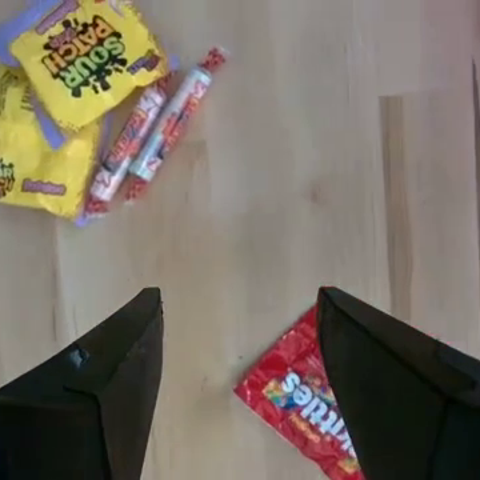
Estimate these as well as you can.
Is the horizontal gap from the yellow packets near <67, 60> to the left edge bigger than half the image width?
No
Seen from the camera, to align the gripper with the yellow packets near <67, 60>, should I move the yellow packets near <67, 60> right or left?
Right
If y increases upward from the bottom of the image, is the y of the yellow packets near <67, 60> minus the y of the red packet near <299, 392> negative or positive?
Positive
